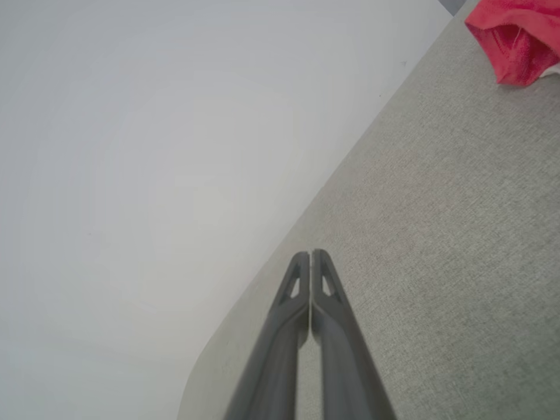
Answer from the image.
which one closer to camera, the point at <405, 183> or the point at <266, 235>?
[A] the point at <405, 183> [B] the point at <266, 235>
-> [A]
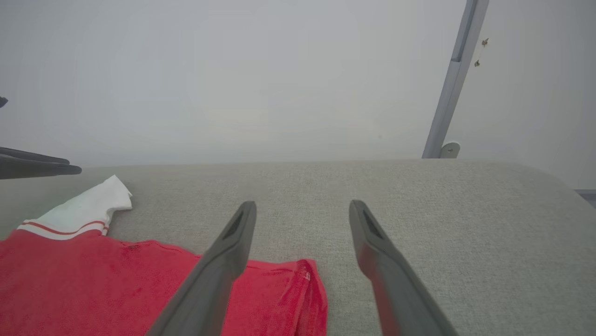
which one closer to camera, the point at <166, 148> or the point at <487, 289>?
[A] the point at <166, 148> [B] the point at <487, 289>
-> [B]
